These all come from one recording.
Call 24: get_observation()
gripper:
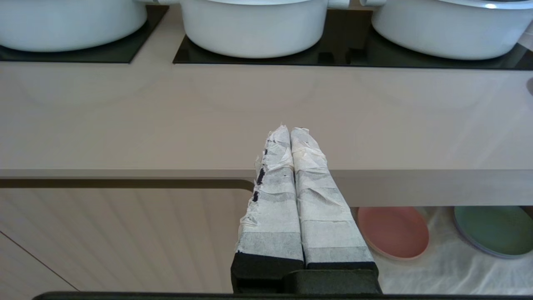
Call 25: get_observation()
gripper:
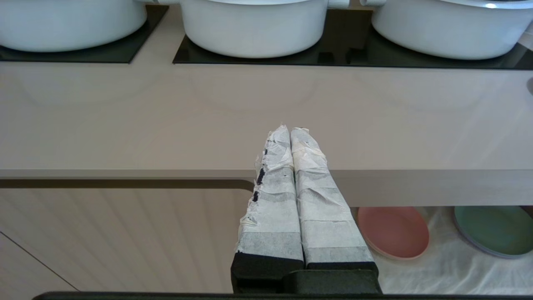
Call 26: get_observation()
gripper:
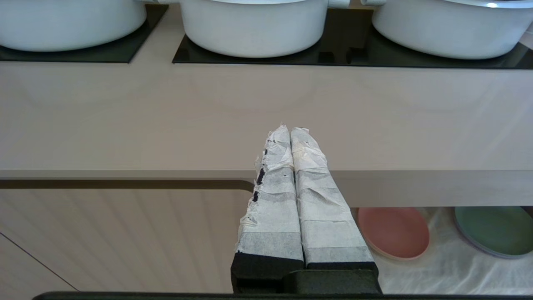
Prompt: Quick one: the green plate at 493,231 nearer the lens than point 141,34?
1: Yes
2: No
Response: 2

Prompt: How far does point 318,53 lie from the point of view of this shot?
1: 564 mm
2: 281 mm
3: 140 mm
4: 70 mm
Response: 1

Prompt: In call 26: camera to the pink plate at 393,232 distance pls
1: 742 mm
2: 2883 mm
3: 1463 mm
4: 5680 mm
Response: 1

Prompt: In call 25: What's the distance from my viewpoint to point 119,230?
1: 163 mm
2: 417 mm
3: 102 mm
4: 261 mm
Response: 2

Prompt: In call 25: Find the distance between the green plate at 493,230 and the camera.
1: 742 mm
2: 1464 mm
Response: 1

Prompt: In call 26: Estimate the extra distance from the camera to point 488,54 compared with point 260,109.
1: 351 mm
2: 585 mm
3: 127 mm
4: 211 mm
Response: 3

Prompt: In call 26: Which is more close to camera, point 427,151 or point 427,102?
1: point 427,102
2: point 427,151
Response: 2

